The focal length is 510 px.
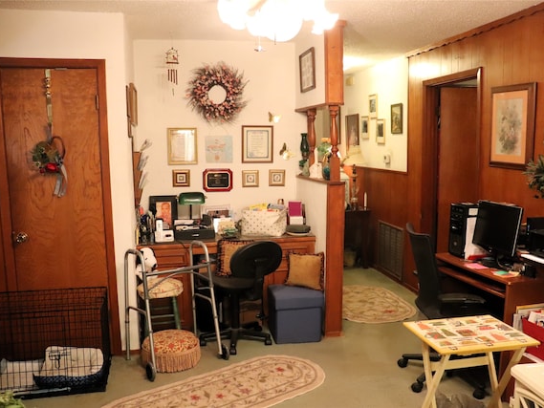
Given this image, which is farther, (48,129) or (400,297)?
(400,297)

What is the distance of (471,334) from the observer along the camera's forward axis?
2534 mm

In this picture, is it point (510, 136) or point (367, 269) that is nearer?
point (510, 136)

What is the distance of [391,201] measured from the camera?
590 cm

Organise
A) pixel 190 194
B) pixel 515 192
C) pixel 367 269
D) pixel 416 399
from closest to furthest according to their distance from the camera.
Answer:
pixel 416 399 → pixel 515 192 → pixel 190 194 → pixel 367 269

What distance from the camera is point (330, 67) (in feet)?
12.8

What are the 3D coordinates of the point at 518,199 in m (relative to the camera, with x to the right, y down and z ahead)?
(1.84, -0.04, 3.78)

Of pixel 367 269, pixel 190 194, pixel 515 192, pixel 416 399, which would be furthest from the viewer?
pixel 367 269

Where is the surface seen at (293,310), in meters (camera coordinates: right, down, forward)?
(0.17, 0.84, 4.05)

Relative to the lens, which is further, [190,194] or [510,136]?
[190,194]

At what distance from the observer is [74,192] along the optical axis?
3.76 m

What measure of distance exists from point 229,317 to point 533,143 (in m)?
2.65

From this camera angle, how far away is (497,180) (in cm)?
403

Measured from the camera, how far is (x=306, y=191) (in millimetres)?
4635

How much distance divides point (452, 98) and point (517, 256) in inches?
86.9

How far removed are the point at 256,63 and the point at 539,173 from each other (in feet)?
8.54

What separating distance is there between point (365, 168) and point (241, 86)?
2.46 m

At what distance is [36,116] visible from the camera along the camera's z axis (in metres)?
3.67

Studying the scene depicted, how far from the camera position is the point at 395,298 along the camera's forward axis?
5.18m

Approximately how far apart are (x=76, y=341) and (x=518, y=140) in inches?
141

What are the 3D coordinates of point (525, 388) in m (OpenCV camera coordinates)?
(1.12, 0.82, 2.25)

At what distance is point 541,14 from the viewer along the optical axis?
3.48 meters

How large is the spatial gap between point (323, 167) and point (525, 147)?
1562mm
